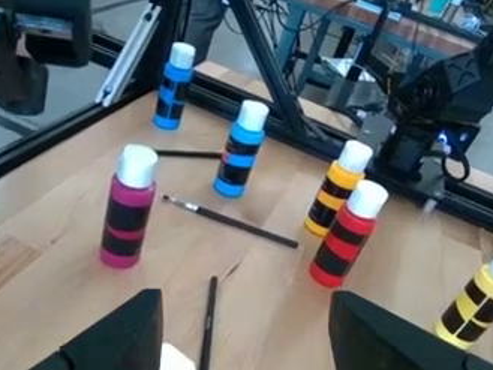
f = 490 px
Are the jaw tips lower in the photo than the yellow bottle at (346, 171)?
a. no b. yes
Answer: b
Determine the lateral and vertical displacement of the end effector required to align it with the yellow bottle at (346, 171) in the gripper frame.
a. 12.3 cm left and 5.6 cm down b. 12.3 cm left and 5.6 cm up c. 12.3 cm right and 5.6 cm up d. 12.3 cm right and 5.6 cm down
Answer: d
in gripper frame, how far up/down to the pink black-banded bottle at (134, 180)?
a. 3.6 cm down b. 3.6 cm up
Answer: a
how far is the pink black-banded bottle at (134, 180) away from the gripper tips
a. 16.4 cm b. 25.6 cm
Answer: b
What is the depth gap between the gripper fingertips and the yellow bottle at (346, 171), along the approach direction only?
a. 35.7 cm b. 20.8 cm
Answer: a
